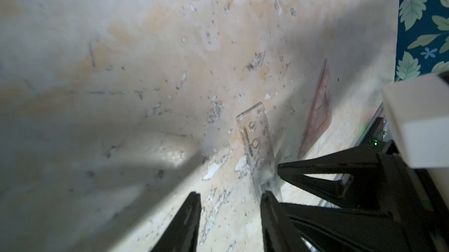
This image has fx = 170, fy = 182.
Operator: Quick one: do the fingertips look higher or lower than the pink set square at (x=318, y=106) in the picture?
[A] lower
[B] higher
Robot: A
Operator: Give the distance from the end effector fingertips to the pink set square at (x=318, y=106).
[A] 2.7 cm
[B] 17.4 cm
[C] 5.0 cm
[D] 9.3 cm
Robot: B
